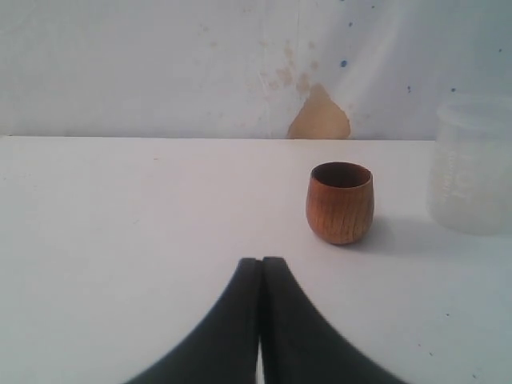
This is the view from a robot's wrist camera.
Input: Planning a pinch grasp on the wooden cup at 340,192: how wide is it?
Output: For the wooden cup at 340,192, the width is 7.2 cm.
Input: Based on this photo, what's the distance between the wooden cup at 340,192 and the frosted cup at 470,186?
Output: In the real scene, the wooden cup at 340,192 and the frosted cup at 470,186 are separated by 15.5 cm, point to point.
